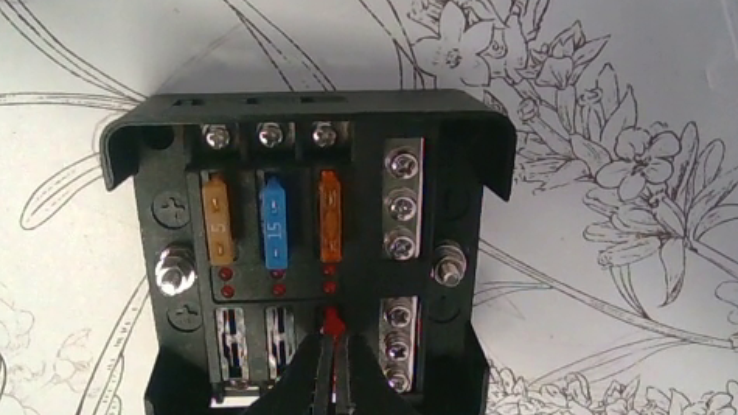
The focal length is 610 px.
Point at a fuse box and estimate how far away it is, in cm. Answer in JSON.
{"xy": [305, 277], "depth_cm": 14.9}
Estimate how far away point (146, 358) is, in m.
0.19
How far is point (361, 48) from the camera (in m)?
0.15
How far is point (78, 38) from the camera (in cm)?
14.7
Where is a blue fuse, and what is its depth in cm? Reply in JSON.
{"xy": [275, 223], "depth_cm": 13.6}
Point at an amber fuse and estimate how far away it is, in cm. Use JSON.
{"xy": [218, 219], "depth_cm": 13.8}
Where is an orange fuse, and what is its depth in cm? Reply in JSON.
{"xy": [330, 215], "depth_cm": 13.8}
